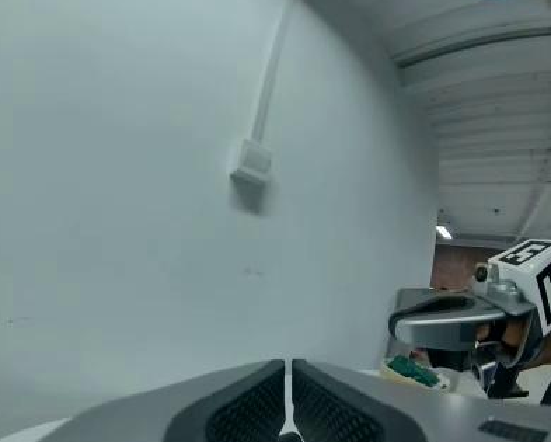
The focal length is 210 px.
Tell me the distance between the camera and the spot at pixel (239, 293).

52 cm

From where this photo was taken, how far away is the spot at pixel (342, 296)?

78 cm

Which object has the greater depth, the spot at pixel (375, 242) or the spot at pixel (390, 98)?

the spot at pixel (390, 98)

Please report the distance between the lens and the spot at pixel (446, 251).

495 cm

